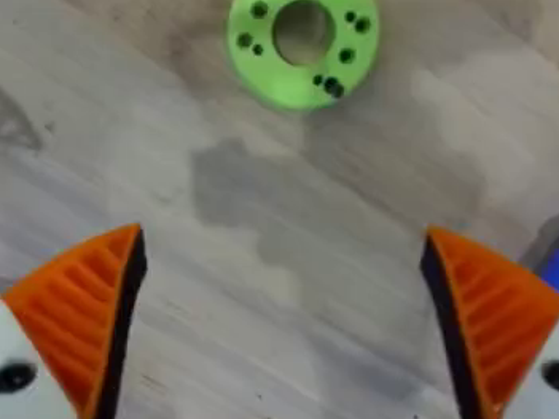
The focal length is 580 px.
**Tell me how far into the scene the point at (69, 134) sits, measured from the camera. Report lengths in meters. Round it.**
~0.38 meters

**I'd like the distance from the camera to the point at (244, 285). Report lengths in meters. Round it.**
~0.42 meters

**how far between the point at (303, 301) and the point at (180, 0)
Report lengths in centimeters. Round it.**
~22 centimeters

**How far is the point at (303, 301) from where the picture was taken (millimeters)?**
~424 millimeters

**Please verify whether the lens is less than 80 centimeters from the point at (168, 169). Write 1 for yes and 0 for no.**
1

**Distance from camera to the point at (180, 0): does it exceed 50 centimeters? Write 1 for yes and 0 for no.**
0

